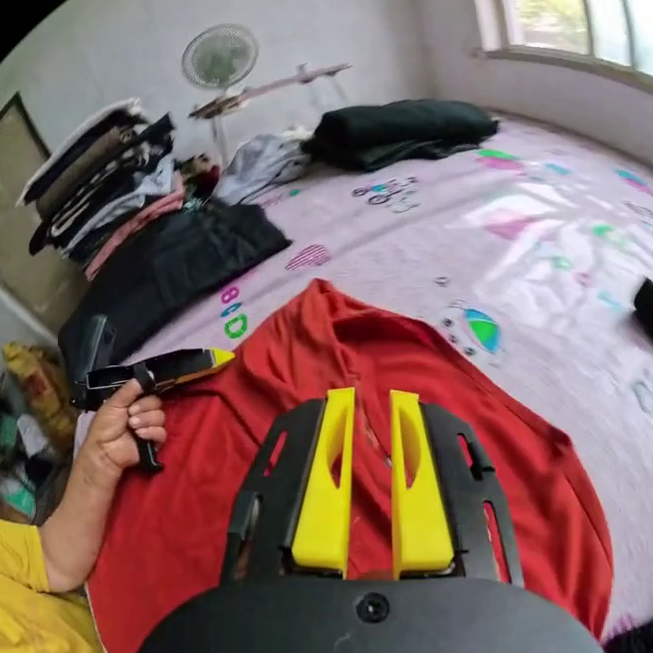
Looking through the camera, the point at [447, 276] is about 43.6 cm away.
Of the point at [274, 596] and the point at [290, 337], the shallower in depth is the point at [274, 596].
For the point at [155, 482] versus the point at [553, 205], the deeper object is the point at [553, 205].
